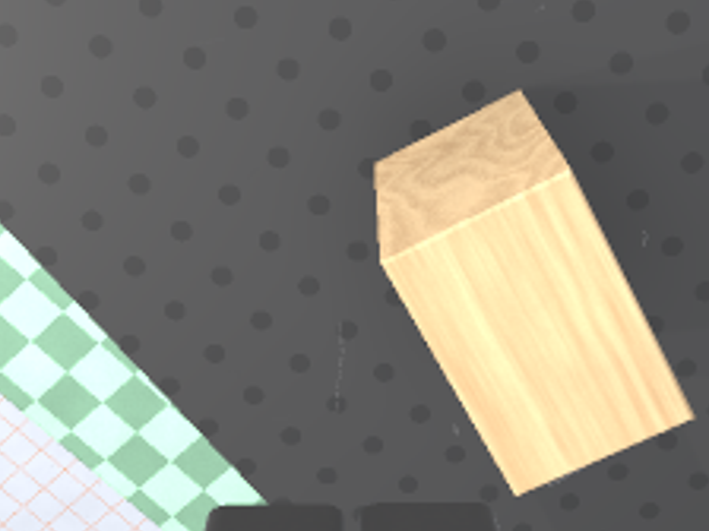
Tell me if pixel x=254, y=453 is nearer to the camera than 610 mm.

yes

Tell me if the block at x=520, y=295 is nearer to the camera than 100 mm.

no

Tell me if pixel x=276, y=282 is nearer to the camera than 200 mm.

no

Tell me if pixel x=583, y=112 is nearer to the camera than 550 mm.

yes

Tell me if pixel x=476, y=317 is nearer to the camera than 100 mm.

no

